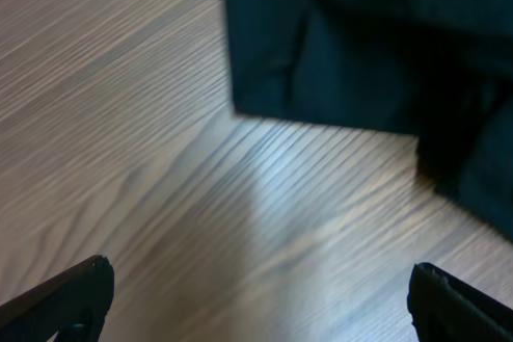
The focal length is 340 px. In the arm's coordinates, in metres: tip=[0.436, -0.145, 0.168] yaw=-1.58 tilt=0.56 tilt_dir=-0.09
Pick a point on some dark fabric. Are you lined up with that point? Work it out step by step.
Dark fabric: at (440, 54)
Spot straight below the gripper: (250, 221)
Gap right in the picture ≈ 0.157 m
Gap up in the picture ≈ 0.137 m
Picture right, in the arm's axes = (cos(yaw), sin(yaw)) = (cos(-1.58), sin(-1.58)) = (-0.009, -1.000)
Picture up, in the arm's axes = (-sin(yaw), cos(yaw)) = (1.000, -0.009)
Move = gap right · picture right + gap up · picture up = 0.157 · (-0.009, -1.000) + 0.137 · (1.000, -0.009) = (0.136, -0.158) m
New position = tip + move = (0.436, -0.145) + (0.136, -0.158) = (0.572, -0.303) m
Length of the move = √(0.136² + (-0.158)²) = 0.208 m
Lined up (within 0.02 m)? 0.208 ≥ 0.02, so no
